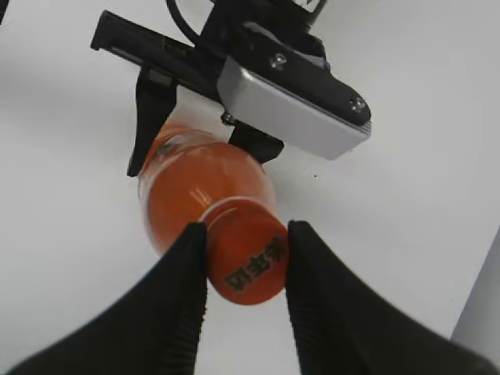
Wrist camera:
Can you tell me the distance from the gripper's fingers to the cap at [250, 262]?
Approximately 0.4 inches.
